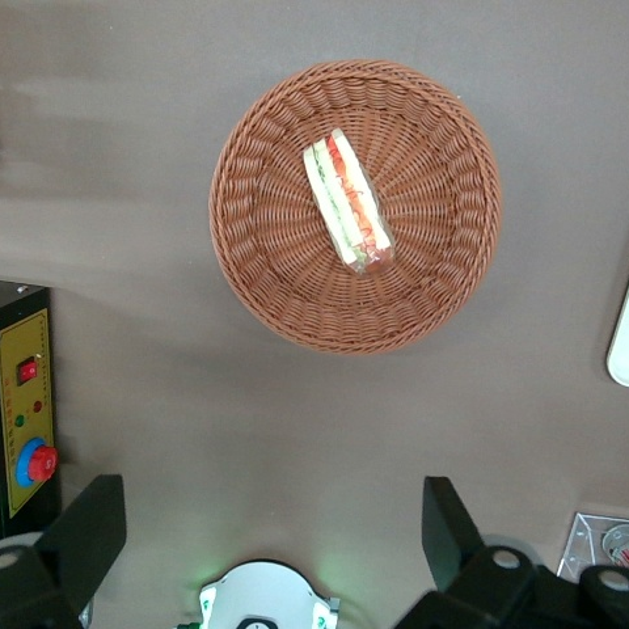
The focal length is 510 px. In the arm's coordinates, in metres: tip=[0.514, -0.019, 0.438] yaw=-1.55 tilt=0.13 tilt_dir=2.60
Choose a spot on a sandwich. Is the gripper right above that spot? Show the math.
Sandwich: at (347, 201)
Going straight down, the gripper lands at: (328, 265)
Error right in the image ≈ 0.022 m
Error up in the image ≈ 0.075 m
Image right, in the arm's axes = (cos(yaw), sin(yaw)) = (cos(-1.55), sin(-1.55)) = (0.021, -1.000)
Image up, in the arm's axes = (-sin(yaw), cos(yaw)) = (1.000, 0.021)
Move = error right * image right + error up * image up = 0.022 * (0.021, -1.000) + 0.075 * (1.000, 0.021) = (0.075, -0.020) m
New position = tip + move = (0.514, -0.019) + (0.075, -0.020) = (0.589, -0.039) m
Distance to move = sqrt(0.075^2 + (-0.020)^2) = 0.078 m
Lined up (within 0.02 m)? 0.078 >= 0.02, so no
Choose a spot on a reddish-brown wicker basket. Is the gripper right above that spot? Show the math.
Reddish-brown wicker basket: at (442, 262)
Going straight down, the gripper lands at: (328, 265)
Error right in the image ≈ 0.124 m
Error up in the image ≈ 0.004 m
Image right, in the arm's axes = (cos(yaw), sin(yaw)) = (cos(-1.55), sin(-1.55)) = (0.021, -1.000)
Image up, in the arm's axes = (-sin(yaw), cos(yaw)) = (1.000, 0.021)
Move = error right * image right + error up * image up = 0.124 * (0.021, -1.000) + 0.004 * (1.000, 0.021) = (0.007, -0.124) m
New position = tip + move = (0.514, -0.019) + (0.007, -0.124) = (0.521, -0.143) m
Distance to move = sqrt(0.007^2 + (-0.124)^2) = 0.124 m
Lined up (within 0.02 m)? 0.124 >= 0.02, so no
